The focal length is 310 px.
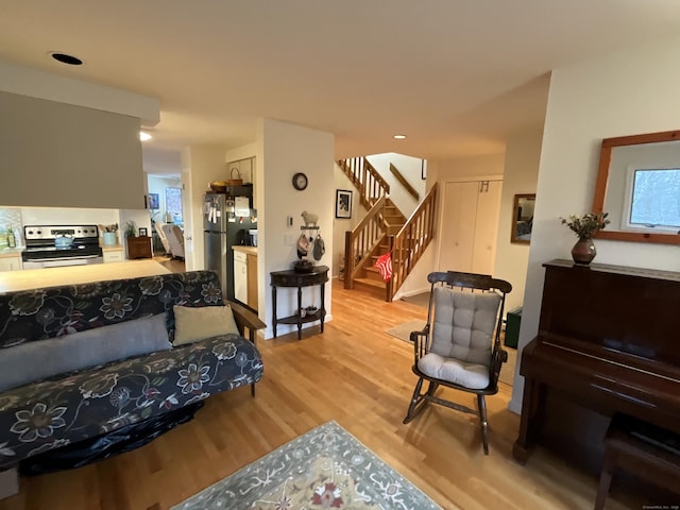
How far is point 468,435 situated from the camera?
208 centimetres

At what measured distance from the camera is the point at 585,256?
1.78 meters

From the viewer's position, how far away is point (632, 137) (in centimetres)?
172

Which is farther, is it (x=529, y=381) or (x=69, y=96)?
(x=69, y=96)

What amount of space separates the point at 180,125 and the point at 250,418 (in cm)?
325

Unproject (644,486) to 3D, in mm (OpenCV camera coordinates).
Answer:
(1575, 1196, 1602)

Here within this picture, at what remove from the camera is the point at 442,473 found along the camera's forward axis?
176cm

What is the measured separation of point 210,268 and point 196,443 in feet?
11.1

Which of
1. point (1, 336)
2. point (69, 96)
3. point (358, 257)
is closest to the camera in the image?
point (1, 336)

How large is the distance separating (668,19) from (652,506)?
2.38 meters

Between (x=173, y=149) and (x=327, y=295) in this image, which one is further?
(x=173, y=149)

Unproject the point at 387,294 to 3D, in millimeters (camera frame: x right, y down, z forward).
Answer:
(781, 658, 5113)

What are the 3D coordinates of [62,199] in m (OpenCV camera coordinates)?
(-2.11, -0.42, 2.35)

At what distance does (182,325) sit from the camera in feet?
7.79

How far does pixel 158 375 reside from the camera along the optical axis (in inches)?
72.9

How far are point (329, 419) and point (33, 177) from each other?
274 centimetres

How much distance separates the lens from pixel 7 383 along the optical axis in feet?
5.57

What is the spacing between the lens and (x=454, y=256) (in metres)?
5.43

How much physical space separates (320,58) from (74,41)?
141 centimetres

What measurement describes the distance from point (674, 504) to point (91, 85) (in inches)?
176

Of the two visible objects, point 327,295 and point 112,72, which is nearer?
point 112,72

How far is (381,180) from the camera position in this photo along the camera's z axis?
270 inches

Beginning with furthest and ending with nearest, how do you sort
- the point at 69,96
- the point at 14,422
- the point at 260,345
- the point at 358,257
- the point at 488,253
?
the point at 358,257, the point at 488,253, the point at 260,345, the point at 69,96, the point at 14,422
